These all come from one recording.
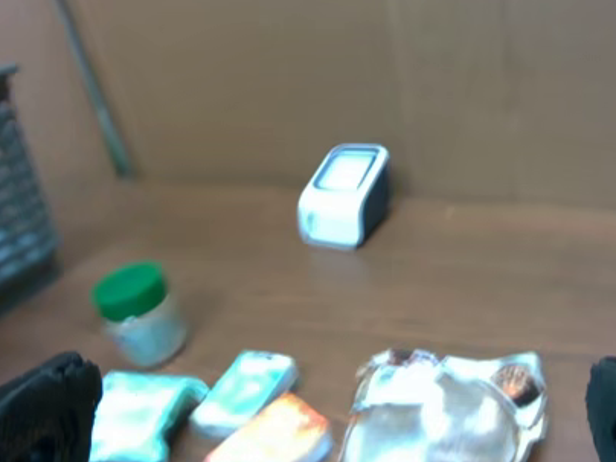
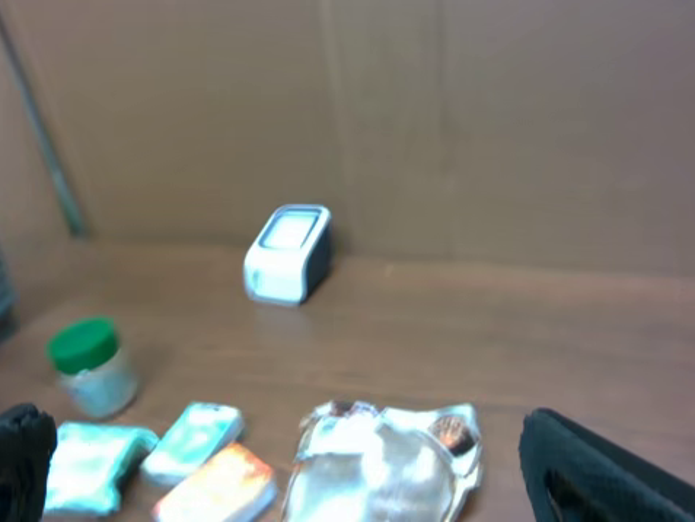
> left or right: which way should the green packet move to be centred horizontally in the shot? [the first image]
right
